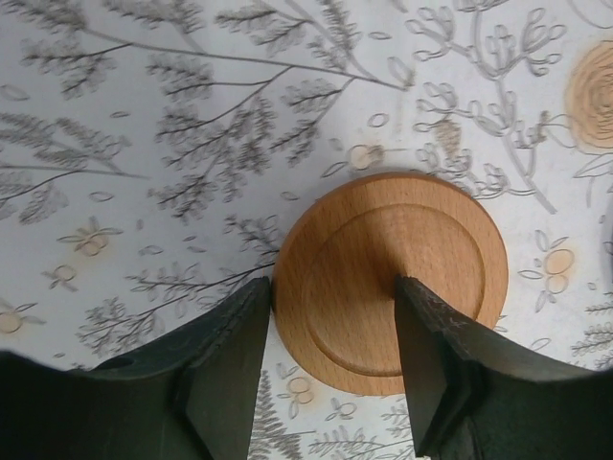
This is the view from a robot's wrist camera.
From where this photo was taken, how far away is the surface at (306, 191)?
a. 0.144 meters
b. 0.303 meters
a. 0.144 meters
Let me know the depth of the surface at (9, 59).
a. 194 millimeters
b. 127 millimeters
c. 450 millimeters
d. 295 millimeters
b. 127 millimeters
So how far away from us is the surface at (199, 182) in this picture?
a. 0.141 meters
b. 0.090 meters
a. 0.141 meters
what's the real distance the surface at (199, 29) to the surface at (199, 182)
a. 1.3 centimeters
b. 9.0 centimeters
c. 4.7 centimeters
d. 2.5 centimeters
c. 4.7 centimeters
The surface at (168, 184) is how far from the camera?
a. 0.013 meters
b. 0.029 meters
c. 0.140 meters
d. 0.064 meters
c. 0.140 meters
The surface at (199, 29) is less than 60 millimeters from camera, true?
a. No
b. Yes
a. No
